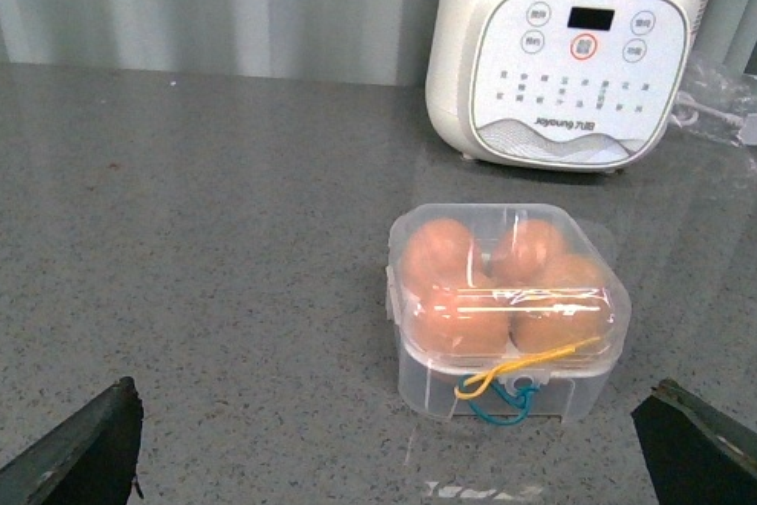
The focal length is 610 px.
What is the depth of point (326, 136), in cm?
59.6
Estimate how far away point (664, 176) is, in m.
0.554
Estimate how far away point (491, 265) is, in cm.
31.6
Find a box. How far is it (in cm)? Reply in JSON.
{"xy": [503, 294], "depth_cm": 26.2}
